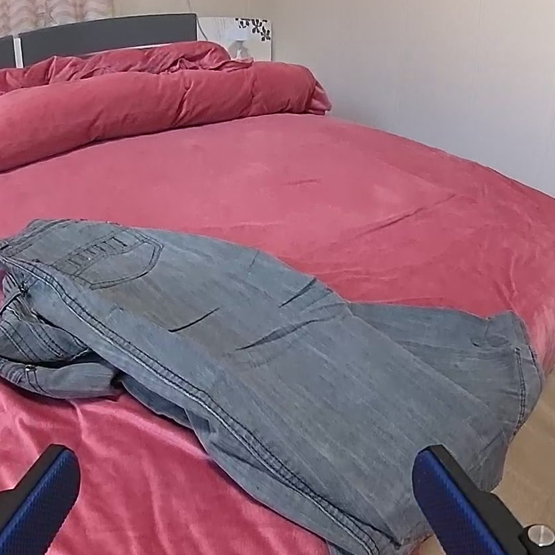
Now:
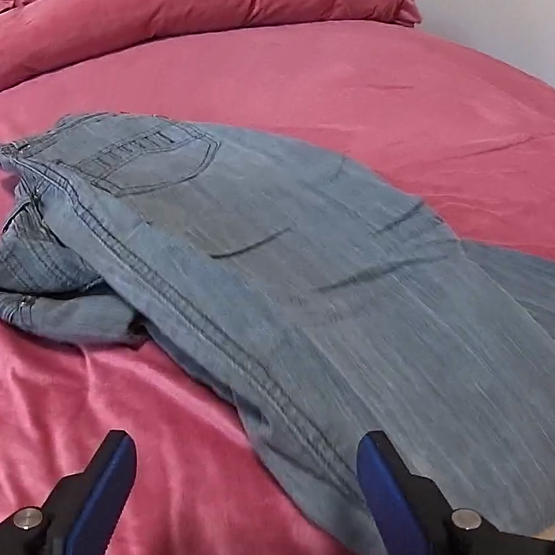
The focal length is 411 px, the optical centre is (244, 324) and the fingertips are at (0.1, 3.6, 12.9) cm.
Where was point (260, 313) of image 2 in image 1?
[203, 364]
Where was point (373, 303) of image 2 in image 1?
[281, 353]
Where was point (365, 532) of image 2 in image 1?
[293, 502]
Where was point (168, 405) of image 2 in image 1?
[143, 436]
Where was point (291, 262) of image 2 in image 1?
[221, 331]
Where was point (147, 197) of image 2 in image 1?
[112, 290]
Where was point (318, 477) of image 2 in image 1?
[253, 464]
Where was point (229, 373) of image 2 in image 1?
[186, 402]
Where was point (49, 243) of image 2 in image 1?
[44, 325]
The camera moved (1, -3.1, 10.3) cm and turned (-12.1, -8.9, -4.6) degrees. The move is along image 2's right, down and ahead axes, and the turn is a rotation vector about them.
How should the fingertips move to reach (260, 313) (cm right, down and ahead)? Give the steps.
In image 1: (203, 364)
Lens distortion: small
Corrected for the turn = (203, 364) rotated by (12.1, 8.9, 4.6) degrees = (268, 276)
Shift in y = 276 - 313 = -37 px
Pixels from centre = 276 - 324 = -48 px
Depth = (focal length * move down - pixels from centre * move ahead) / shift = (411 * (-3.1) - (-48) * 10.3) / (-37) = (-1274.1 - (-494.4)) / (-37) = -779.7 / (-37) = 21.1 cm
Right of the camera = (x - centre x) * depth / focal length = (260 - 244) * 21.1 / 411 = 0.8 cm
Down from the camera = (y - centre y) * depth / focal length = (313 - 324) * 21.1 / 411 = -0.6 cm
Offset = (right, down, depth) - fingertips = (0.8, -0.6, 21.1) - (0.1, 3.6, 12.9) = (0.7, -4.2, 8.2) cm
Between the fingers? no
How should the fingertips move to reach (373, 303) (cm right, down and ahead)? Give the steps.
In image 1: (281, 353)
Lens distortion: small
Corrected for the turn = (281, 353) rotated by (12.1, 8.9, 4.6) degrees = (348, 271)
Shift in y = 271 - 303 = -32 px
Pixels from centre = 271 - 324 = -53 px
Depth = (focal length * move down - pixels from centre * move ahead) / shift = (411 * (-3.1) - (-53) * 10.3) / (-32) = (-1274.1 - (-545.9)) / (-32) = -728.2 / (-32) = 22.8 cm
Right of the camera ≈ 7.5 cm
Down from the camera ≈ -1.2 cm
Offset = (right, down, depth) - fingertips = (7.5, -1.2, 22.8) - (0.1, 3.6, 12.9) = (7.4, -4.8, 9.9) cm
Between the fingers? no
